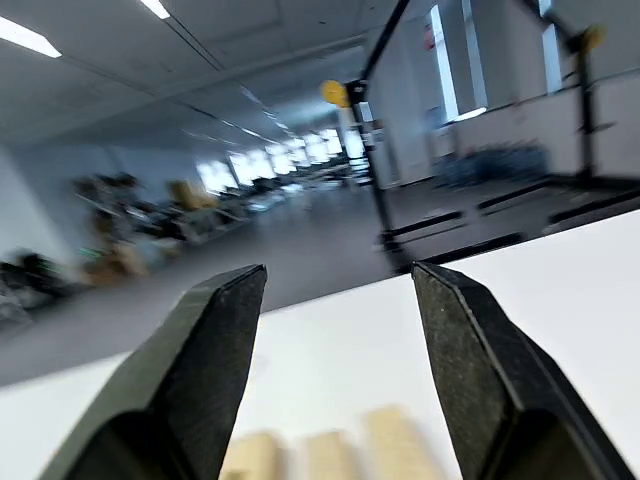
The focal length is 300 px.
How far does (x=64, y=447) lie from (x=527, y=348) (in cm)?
8.0

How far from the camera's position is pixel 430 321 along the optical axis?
3.40 inches

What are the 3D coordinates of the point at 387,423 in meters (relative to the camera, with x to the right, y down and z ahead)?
(0.044, 0.128, 0.231)

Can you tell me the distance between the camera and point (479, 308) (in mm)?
66

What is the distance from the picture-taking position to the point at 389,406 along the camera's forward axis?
256 millimetres

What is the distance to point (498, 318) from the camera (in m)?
0.064

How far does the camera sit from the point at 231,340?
0.245 ft

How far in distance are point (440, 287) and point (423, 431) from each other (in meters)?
0.195

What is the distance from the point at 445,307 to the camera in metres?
0.075

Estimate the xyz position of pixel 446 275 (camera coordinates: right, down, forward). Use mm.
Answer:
(31, 5, 79)

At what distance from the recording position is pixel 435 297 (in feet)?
0.267

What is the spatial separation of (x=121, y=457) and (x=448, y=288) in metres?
0.072

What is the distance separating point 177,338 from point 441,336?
62 mm

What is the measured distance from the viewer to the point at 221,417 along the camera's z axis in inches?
2.71

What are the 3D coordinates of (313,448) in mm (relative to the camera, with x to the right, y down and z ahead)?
(-12, 146, 230)

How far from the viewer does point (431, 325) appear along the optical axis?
0.085 meters

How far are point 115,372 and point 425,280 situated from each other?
0.076 meters
